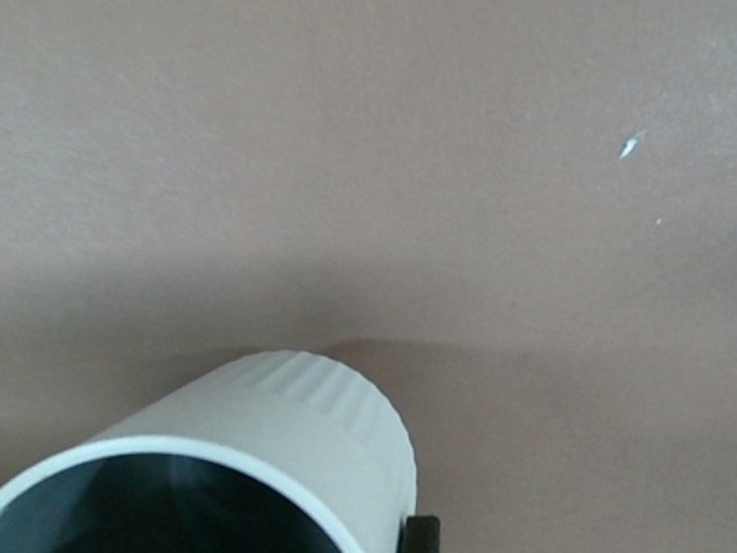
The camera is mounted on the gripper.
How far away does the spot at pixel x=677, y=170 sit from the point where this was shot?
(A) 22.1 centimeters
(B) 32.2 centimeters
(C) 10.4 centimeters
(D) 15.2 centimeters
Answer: (A) 22.1 centimeters
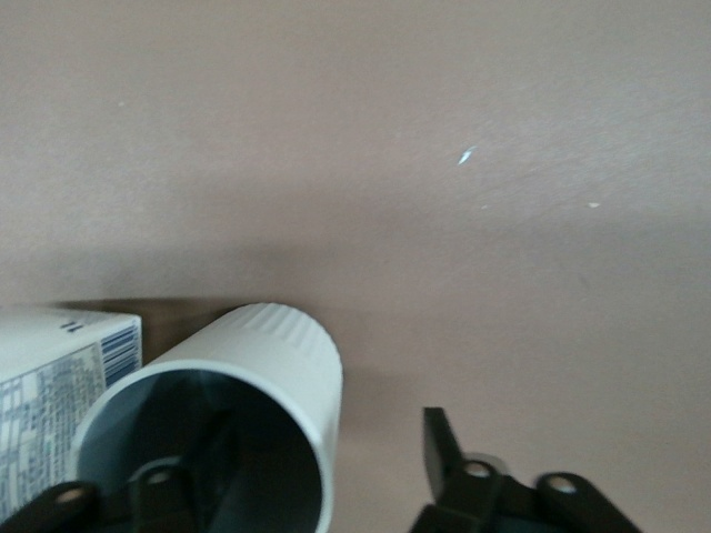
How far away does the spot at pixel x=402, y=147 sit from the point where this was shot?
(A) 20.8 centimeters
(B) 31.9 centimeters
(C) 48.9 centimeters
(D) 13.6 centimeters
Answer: (A) 20.8 centimeters
